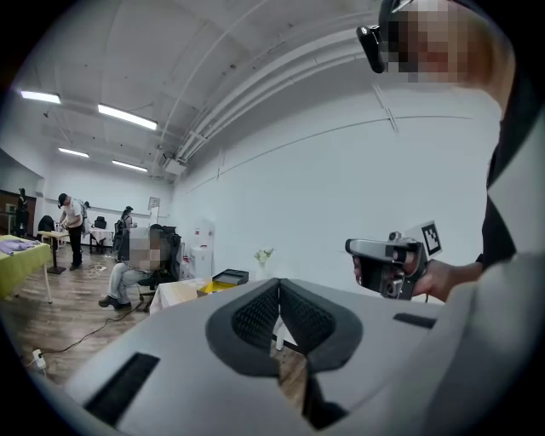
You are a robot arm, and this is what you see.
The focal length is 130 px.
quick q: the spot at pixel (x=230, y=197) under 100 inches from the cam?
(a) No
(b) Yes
(b)
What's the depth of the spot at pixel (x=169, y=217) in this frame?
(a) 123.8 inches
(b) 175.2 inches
(b)
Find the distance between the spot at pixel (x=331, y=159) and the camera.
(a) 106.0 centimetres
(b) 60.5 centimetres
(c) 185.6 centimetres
(a)
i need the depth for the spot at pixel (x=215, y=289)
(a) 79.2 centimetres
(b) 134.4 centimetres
(a)
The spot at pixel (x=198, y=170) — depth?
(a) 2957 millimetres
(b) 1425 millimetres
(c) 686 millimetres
(a)
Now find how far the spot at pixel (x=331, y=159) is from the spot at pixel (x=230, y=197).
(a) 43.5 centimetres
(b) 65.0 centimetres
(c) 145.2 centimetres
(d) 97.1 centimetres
(c)
